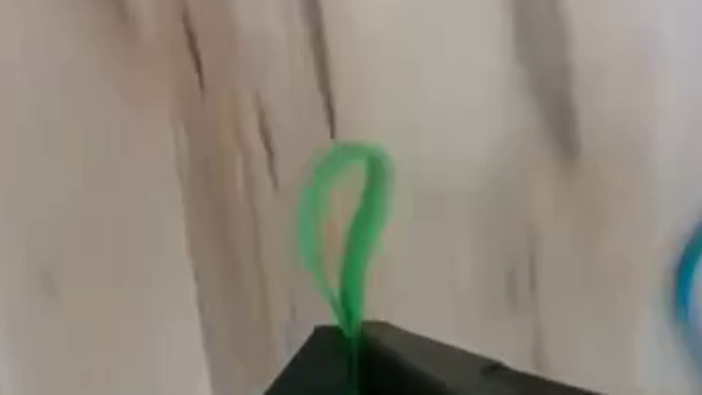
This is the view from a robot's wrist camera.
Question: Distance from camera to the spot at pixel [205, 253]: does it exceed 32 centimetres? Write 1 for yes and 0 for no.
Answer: 0

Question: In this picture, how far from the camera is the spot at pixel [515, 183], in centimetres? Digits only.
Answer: 13

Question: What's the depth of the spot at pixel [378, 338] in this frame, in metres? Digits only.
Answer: 0.09

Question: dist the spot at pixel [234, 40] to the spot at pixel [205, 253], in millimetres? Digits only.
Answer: 42

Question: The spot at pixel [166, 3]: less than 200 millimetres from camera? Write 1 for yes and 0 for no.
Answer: 1

